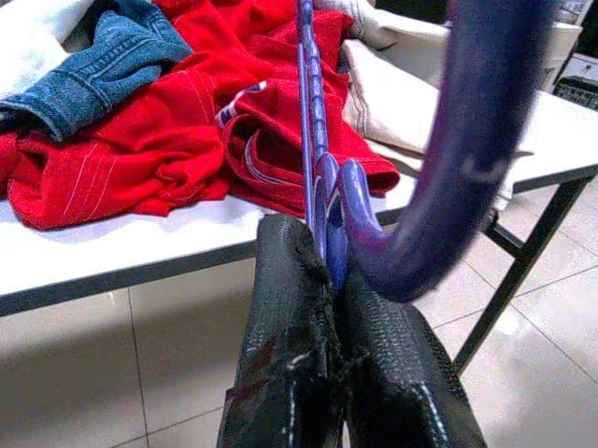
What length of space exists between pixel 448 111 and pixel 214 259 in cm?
19.9

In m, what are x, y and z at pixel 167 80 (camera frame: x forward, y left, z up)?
(0.249, 0.086, 0.092)

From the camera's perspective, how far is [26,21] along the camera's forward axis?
0.934ft

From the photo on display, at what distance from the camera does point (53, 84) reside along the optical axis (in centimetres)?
20.7

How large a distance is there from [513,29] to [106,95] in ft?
0.749

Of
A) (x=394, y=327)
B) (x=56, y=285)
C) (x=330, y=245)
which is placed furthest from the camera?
(x=56, y=285)

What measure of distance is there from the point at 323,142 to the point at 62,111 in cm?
15.3

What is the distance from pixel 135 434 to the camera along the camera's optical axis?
30.74 inches

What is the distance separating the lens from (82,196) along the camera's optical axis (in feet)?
0.729

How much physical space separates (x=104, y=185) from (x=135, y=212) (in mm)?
27

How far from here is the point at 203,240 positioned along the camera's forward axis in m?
0.236

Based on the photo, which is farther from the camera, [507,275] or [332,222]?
[507,275]

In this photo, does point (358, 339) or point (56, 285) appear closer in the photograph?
point (358, 339)

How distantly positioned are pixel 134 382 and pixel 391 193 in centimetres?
81.0

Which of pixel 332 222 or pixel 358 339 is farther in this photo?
pixel 332 222

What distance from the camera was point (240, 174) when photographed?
0.843ft

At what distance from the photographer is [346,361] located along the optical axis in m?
0.064

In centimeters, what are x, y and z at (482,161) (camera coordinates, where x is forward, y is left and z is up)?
(4.9, -2.4, 0.8)

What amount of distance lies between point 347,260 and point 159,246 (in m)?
0.175

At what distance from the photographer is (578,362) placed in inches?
39.63

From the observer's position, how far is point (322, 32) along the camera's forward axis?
37.0cm

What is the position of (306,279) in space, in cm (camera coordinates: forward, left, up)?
(6.6, -0.1, -1.0)

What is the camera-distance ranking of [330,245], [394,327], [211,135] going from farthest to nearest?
1. [211,135]
2. [330,245]
3. [394,327]
